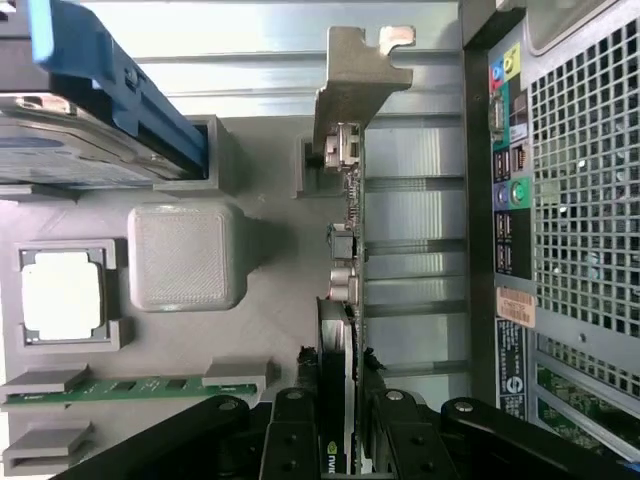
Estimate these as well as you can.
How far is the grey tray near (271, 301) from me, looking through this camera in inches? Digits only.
9.7
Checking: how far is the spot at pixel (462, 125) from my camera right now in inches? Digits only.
9.6
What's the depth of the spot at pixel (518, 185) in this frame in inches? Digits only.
8.3
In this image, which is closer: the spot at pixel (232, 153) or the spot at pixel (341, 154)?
spot at pixel (341, 154)
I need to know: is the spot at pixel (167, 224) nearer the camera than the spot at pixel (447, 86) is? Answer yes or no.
yes
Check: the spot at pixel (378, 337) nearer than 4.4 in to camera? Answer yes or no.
no
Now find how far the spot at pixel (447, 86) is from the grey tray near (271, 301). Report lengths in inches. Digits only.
6.9
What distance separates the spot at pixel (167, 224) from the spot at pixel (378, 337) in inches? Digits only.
7.2
